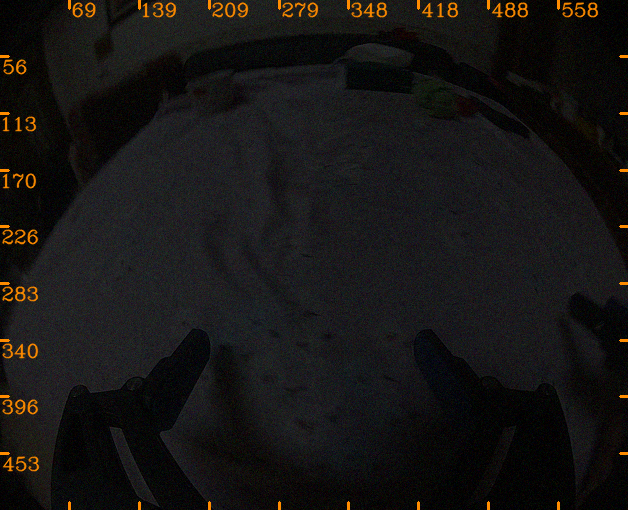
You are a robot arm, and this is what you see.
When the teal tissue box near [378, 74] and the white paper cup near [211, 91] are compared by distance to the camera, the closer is the white paper cup.
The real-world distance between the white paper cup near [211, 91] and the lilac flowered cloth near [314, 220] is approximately 323 mm.
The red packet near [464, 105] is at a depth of 330 mm.
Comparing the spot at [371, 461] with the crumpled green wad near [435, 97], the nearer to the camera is the spot at [371, 461].
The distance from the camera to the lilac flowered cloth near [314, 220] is 166 mm.
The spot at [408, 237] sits 156 mm from the camera.
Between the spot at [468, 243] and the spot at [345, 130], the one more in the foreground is the spot at [468, 243].
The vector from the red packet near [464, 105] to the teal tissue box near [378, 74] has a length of 182 mm.
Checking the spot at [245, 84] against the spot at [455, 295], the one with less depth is the spot at [455, 295].
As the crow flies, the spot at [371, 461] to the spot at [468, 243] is 156 mm.
